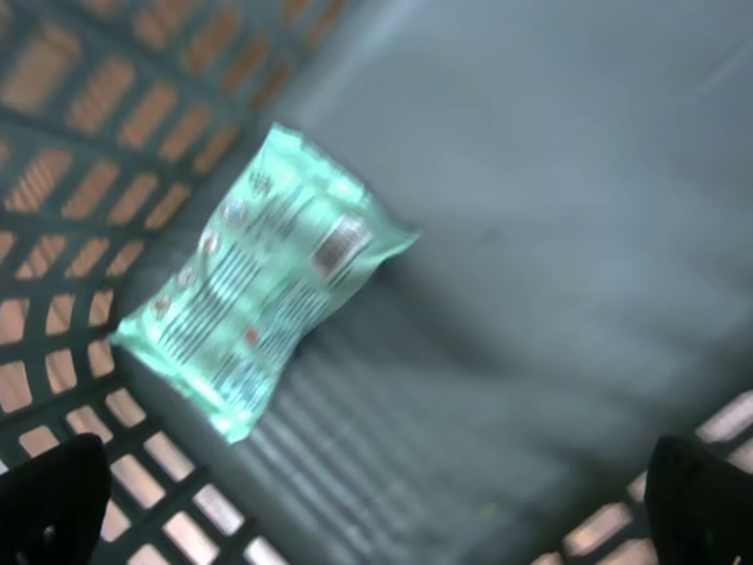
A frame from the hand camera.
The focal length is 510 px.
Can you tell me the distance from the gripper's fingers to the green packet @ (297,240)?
148 mm.

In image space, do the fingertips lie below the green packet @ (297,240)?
Yes.

